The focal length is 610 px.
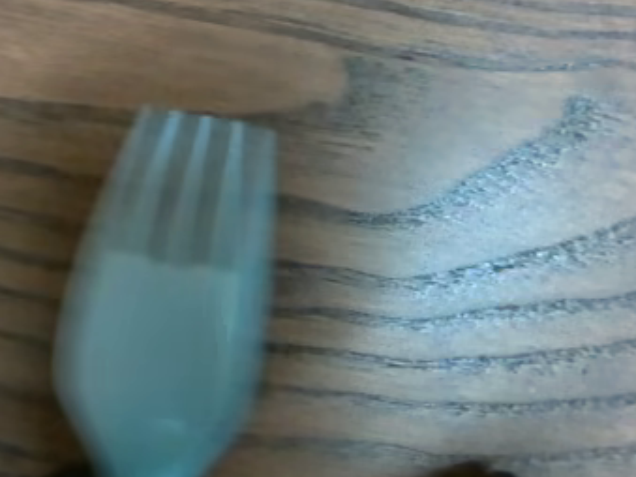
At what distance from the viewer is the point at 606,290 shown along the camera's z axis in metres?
0.099

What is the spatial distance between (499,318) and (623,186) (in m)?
0.029

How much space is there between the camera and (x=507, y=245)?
0.324 ft

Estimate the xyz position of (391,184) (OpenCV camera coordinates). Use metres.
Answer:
(0.012, -0.008, 0.098)

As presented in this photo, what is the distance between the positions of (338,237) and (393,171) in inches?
0.53

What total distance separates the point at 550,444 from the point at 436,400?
20 millimetres

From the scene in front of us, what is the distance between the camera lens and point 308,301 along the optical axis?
0.097m

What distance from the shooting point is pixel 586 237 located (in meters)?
0.099

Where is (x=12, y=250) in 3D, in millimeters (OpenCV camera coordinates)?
(-49, 2, 96)

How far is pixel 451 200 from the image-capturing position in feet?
0.323

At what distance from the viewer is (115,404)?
0.292 feet

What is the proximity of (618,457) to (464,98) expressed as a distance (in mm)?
63

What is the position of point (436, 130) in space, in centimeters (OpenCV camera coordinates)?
(1.9, -1.7, 9.9)

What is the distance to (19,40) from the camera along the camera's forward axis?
9.7 cm

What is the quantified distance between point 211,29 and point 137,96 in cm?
1.6

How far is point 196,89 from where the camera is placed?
9.8 cm

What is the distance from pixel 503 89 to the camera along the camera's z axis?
0.100 meters

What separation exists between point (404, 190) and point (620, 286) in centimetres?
3.8
